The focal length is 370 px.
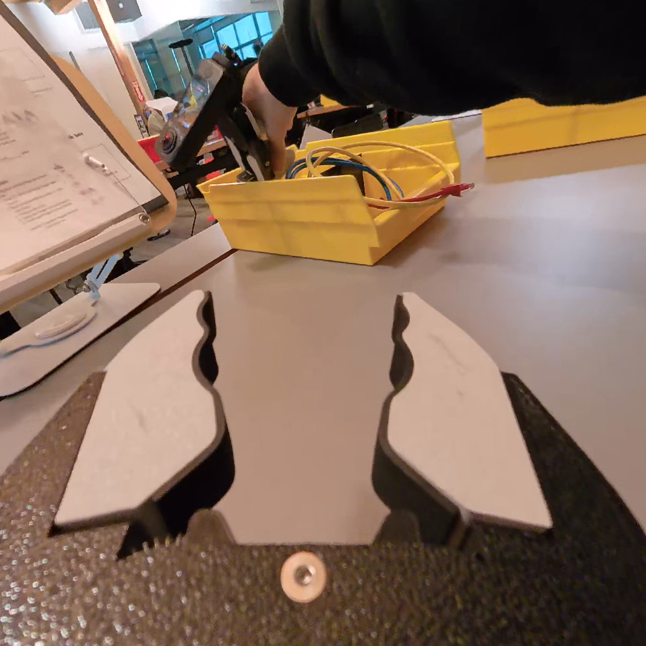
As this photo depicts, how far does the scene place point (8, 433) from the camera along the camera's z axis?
1.004 feet

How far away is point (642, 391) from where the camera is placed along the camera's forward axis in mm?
211

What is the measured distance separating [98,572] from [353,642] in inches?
1.44

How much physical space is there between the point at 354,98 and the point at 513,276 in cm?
21.1

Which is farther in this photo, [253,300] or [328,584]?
[253,300]

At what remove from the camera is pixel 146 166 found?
450mm

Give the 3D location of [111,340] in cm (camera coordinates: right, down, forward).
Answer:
(-24.1, 1.9, 40.7)

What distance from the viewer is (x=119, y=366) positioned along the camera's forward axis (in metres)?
0.09

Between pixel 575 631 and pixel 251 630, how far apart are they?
4.1 cm

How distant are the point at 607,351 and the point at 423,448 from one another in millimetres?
231

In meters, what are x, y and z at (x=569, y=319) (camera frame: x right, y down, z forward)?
(0.175, -0.003, 0.272)

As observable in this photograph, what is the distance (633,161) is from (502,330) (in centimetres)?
40.9

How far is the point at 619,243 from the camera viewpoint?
13.36 inches

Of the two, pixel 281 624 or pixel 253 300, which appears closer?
pixel 281 624

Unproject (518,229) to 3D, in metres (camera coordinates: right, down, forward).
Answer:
(0.209, -0.101, 0.408)

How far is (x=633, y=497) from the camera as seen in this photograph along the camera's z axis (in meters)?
0.17

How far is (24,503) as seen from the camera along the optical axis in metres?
0.06

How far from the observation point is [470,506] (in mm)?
63

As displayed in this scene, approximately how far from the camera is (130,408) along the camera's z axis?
0.08 meters

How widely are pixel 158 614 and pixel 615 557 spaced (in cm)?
6.5
